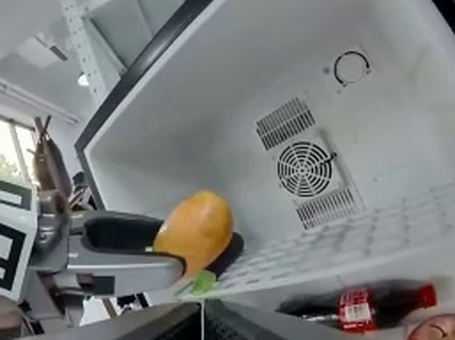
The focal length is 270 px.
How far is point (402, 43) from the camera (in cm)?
18.3
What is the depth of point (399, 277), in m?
0.30
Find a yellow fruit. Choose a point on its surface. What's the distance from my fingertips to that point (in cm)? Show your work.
Where the fingertips would meet: pixel (186, 294), depth ~ 10.7 cm
Yellow fruit: pixel (195, 232), depth ~ 22.9 cm
Ahead = object depth - fingertip depth = 22.9 - 10.7 = 12.2 cm
Right of the fingertips ~ 0.1 cm
Down from the fingertips ~ 0.3 cm
Straight-line distance = sqrt(ahead**2 + right**2 + down**2) = sqrt(12.2**2 + 0.1**2 + 0.3**2) = 12.2 cm
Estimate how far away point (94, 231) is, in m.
0.25
